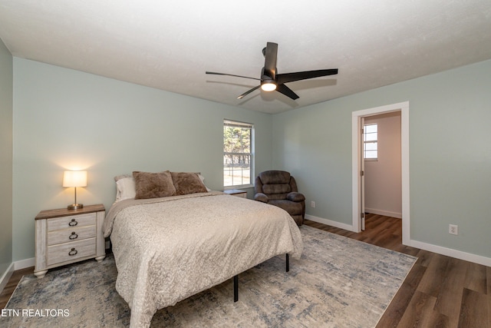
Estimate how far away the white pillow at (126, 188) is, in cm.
281.1
